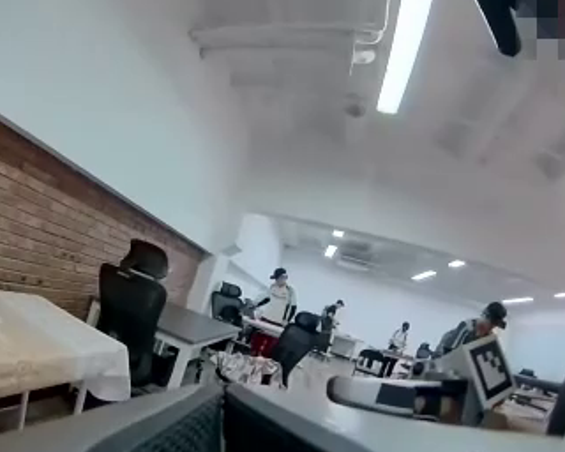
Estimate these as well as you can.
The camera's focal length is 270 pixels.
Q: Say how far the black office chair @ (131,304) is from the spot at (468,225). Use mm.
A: 3689 millimeters
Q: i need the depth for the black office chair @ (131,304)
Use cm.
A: 124.0 centimeters
